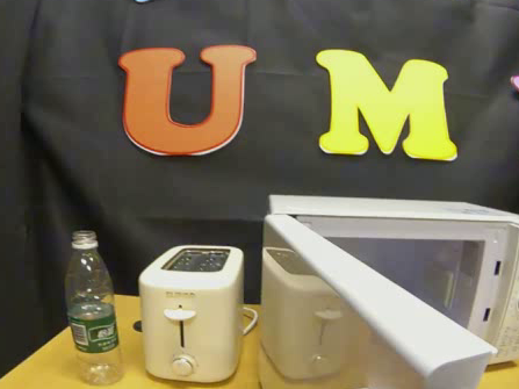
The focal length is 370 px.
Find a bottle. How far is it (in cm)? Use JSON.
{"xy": [89, 283], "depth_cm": 38.7}
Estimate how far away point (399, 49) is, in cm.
74.4
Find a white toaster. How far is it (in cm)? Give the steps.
Position in the image: (193, 278)
Edge pixels: (141, 314), (242, 314)
Span in pixels = 242 - 141 = 101 px
Physical span ≈ 11.8 cm
Depth = focal length · physical span / span in pixels = 370 · 11.8 / 101 = 43.2 cm
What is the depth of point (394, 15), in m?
0.724
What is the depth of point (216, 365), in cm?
42.8
